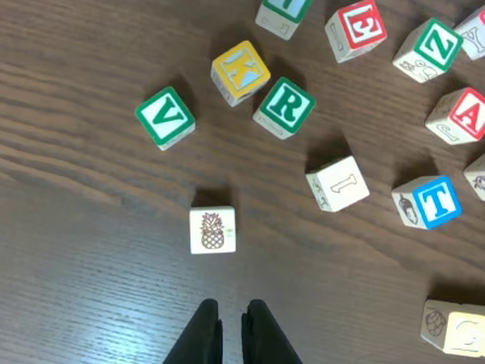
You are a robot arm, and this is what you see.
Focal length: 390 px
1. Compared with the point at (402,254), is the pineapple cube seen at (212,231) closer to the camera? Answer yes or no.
Yes.
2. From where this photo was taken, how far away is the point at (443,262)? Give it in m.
Approximately 0.312 m.
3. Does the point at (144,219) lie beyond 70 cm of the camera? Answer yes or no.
No.
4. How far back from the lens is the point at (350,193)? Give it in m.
Approximately 0.271 m.
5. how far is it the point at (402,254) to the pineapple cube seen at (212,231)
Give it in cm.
Approximately 15.5 cm.
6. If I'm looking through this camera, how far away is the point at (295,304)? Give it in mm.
Approximately 296 mm.
